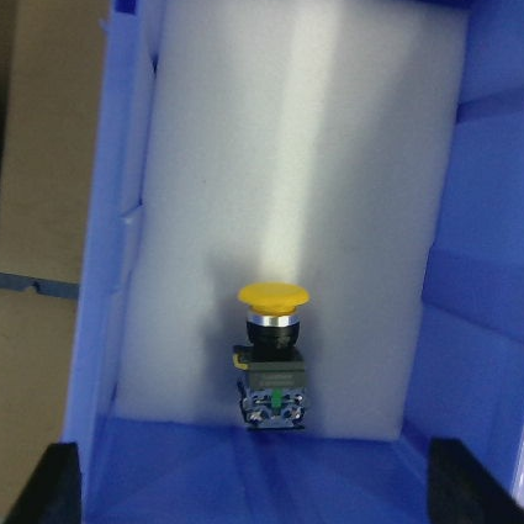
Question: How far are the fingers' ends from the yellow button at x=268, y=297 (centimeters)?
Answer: 15.1 centimeters

